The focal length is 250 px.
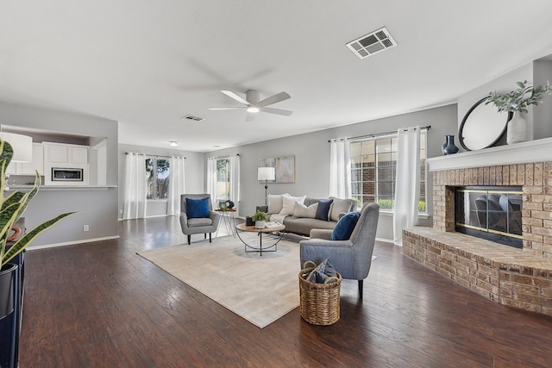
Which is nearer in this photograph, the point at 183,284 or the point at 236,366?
the point at 236,366

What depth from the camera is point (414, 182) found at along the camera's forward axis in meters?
4.43

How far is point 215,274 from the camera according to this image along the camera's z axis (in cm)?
314

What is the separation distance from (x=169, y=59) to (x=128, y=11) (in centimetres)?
71

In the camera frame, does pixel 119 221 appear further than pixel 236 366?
Yes

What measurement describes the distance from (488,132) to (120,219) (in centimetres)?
918

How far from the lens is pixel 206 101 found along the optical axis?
3928 mm

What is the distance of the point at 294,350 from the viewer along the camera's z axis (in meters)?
1.75

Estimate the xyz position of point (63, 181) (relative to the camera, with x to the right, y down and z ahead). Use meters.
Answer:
(-4.53, -0.06, 5.31)

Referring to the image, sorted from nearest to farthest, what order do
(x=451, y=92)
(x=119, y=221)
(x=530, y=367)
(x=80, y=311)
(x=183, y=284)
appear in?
(x=530, y=367)
(x=80, y=311)
(x=183, y=284)
(x=451, y=92)
(x=119, y=221)

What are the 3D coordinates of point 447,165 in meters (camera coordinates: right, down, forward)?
(2.57, -0.27, 3.74)

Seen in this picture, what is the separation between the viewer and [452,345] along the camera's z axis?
1.80 meters

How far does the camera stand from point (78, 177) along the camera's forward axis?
5.52 metres

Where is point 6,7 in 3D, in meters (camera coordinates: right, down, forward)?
(-2.03, -1.33, 1.87)

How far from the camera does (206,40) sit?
229cm

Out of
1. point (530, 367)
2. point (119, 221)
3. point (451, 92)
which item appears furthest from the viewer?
point (119, 221)

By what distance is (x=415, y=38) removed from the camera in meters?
2.28

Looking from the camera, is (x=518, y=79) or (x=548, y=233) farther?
(x=518, y=79)

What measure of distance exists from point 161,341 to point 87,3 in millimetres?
2551

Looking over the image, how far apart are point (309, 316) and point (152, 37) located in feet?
9.18

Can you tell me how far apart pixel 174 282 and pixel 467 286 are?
332 centimetres

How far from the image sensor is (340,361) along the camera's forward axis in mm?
1634

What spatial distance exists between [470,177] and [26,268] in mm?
6225
